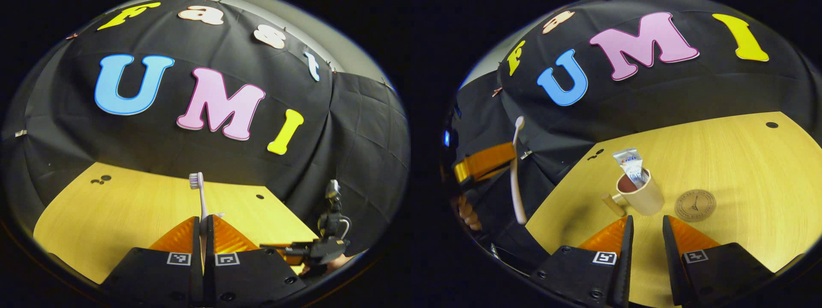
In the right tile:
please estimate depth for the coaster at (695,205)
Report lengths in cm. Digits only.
23.6
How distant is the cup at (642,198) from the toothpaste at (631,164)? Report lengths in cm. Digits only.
7.5
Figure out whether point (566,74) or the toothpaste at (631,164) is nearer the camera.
toothpaste at (631,164)
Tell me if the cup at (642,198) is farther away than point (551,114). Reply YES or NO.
NO
